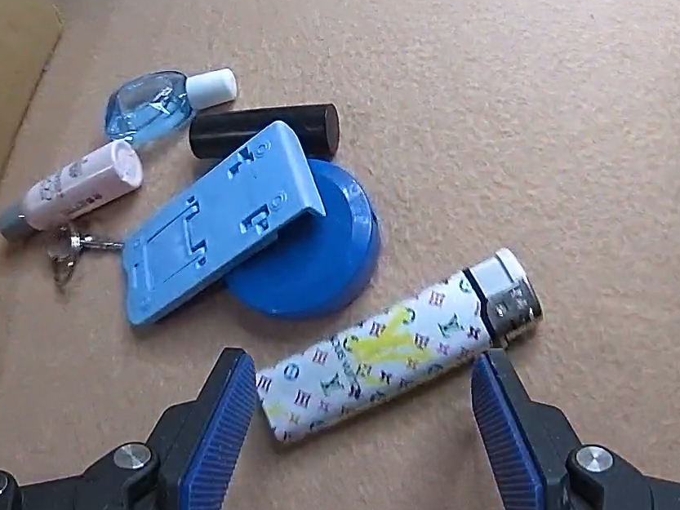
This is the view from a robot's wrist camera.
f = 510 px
Suppose the lighter and the pink bottle seen at x=107, y=173 swapped positions. From the camera's view, which side of the pink bottle seen at x=107, y=173 would the lighter sit on, right or left?
A) right B) left
B
In the picture, if the pink bottle seen at x=107, y=173 slid a little to the right, would the sideways gap between the pink bottle seen at x=107, y=173 and the lighter widen?
A) no B) yes
A
A scan reads the image's pixels row by row starting from the bottom. Which does it reach first, the pink bottle seen at x=107, y=173 or the lighter?
A) the lighter B) the pink bottle
A
